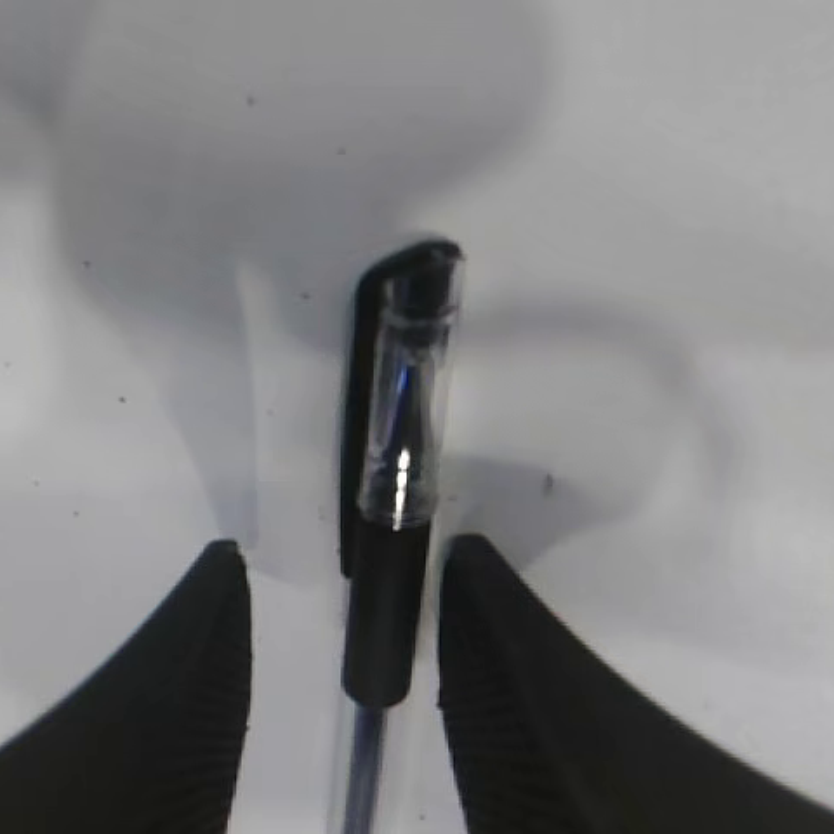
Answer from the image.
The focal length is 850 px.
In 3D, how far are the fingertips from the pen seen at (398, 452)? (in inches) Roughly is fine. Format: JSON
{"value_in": 1}
